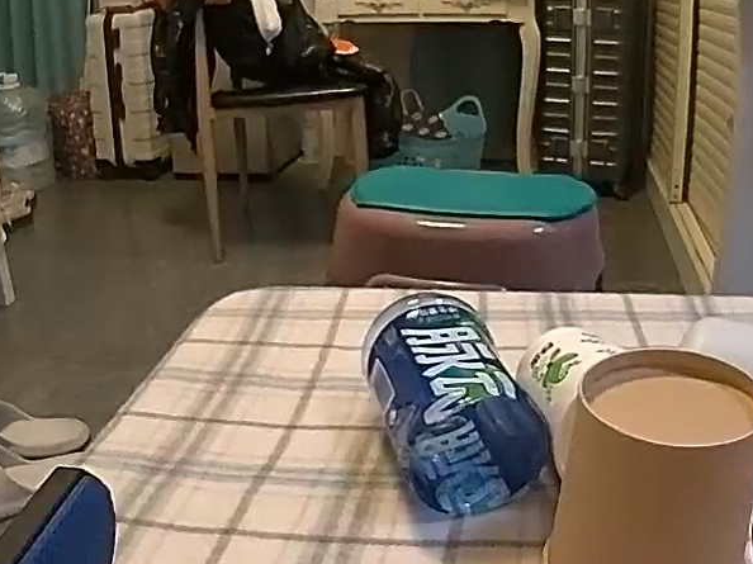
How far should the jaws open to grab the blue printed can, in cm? 5.9
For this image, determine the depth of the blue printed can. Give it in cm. 32.4
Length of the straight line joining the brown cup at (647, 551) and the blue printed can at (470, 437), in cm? 9.3
